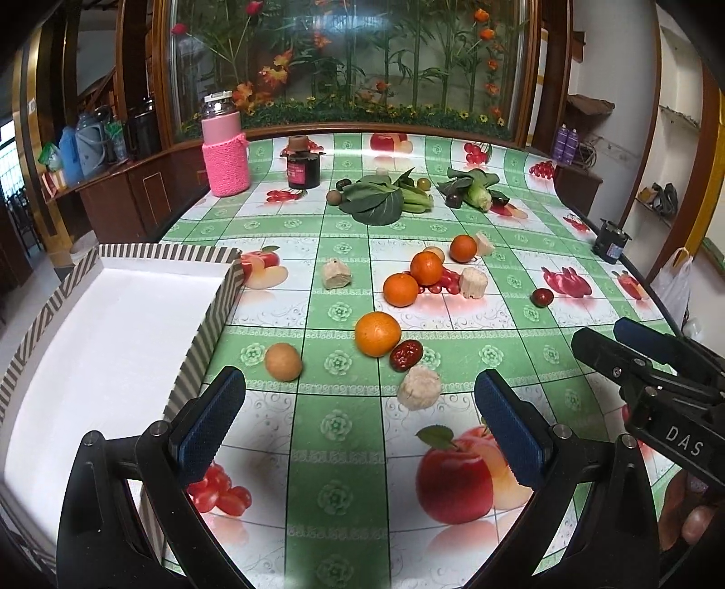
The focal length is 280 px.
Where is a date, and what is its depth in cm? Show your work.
Pixel: (407, 354)
Opposite edges: (390, 366), (421, 344)
Apparent size = √((421 - 390)² + (366 - 344)²) = 38 px
Real size ≈ 2.8 cm
Depth = focal length · real size / apparent size = 280 · 2.8 / 38 = 20.6 cm
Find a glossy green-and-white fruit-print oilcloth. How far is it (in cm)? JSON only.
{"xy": [345, 236], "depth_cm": 33.4}
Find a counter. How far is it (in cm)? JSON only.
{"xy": [345, 499], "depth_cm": 13.1}
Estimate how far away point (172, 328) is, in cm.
21.0
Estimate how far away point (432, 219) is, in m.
0.378
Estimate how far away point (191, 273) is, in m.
0.260
